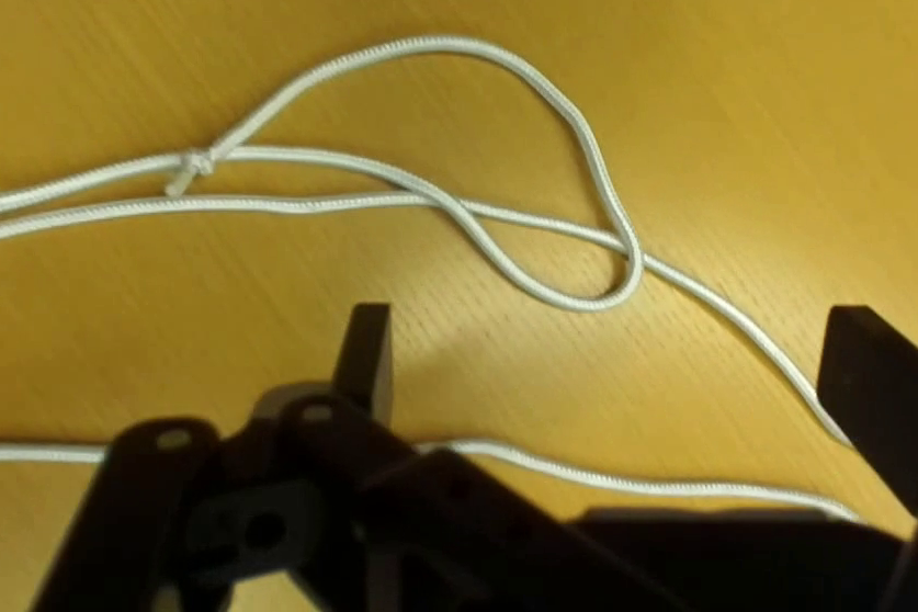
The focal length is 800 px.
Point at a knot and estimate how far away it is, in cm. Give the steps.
Position in the image: (199, 166)
Endpoints: (166, 185), (211, 153)
Size in the image = √((211 − 166)² + (185 − 153)²) = 55 px
Real size ≈ 2.2 cm
Depth = focal length × real size ÷ size in the image = 800 × 2.2 ÷ 55 = 32.0 cm
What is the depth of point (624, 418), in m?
0.33
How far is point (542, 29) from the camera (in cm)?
34.7
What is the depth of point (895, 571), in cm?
7.7
